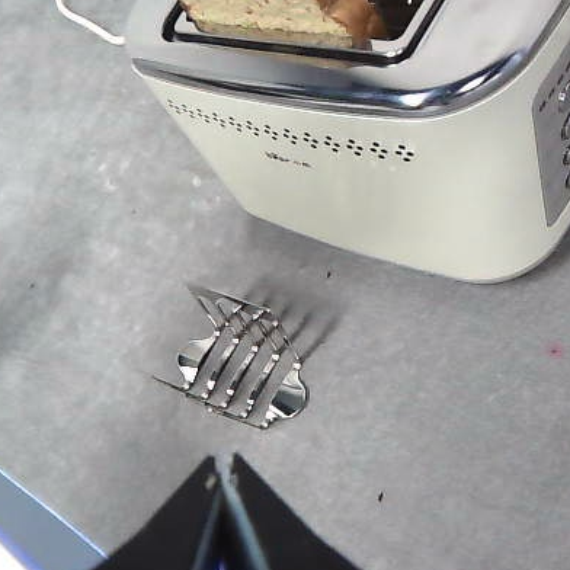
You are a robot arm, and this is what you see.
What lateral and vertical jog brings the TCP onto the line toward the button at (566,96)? 160 mm right, 69 mm up
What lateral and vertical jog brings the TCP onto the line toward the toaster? 100 mm right, 48 mm up
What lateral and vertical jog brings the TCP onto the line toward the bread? 37 mm right, 103 mm up
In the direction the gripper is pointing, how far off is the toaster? 210 mm
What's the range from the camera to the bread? 318 mm
